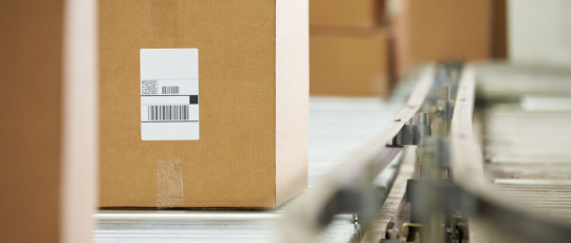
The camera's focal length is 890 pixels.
the packing tape seam at (169, 183) aperture needed - 0.04 m
gripper opening for the white shipping label - 0.09 m
bigger of the white shipping label and the packing tape seam at (169, 183) - The white shipping label
the packing tape seam at (169, 183)–the white shipping label at (169, 94) distance - 0.14 m
